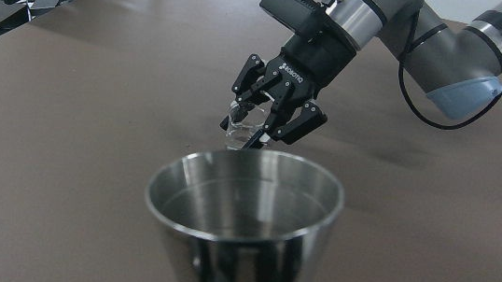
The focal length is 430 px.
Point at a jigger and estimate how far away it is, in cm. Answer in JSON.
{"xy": [245, 218], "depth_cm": 22.8}
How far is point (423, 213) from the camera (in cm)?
51.6
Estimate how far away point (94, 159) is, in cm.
54.6
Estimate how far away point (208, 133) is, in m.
0.613
